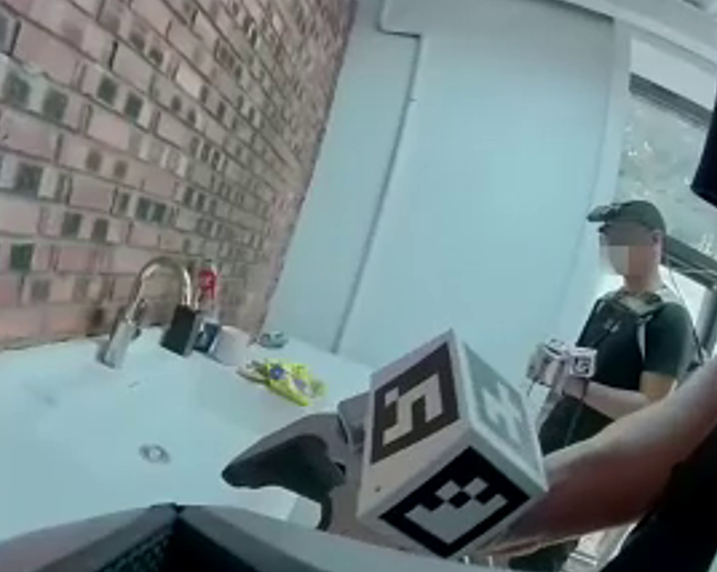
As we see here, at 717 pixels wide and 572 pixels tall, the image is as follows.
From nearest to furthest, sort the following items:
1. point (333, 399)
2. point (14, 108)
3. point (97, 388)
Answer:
point (14, 108), point (97, 388), point (333, 399)

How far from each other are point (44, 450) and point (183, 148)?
716mm

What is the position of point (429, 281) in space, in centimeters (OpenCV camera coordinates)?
(34.1, -2.0, 207.8)

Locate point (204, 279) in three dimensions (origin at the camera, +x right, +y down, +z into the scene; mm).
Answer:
(-418, -23, 1075)

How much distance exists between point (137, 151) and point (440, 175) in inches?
64.23

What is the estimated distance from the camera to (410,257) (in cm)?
208.0

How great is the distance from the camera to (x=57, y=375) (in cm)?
55.8

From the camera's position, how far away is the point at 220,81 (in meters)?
0.93

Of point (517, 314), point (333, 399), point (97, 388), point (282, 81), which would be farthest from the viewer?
point (517, 314)

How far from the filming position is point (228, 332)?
109.0cm

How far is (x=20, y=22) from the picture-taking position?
34.9 centimetres

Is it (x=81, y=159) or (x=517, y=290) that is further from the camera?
(x=517, y=290)

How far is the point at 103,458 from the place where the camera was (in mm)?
453

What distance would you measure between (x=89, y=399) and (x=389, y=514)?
61.4 cm

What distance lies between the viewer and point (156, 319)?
3.160 feet

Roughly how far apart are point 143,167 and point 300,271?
1.41 m

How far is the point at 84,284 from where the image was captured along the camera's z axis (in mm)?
637

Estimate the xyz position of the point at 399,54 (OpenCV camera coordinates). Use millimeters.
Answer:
(281, -1191, 2095)

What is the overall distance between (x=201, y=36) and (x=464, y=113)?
1570mm

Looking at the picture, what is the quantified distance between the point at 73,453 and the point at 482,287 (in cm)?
191.7

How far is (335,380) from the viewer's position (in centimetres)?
145.4

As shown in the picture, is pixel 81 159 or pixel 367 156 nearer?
pixel 81 159

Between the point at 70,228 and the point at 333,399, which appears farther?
the point at 333,399
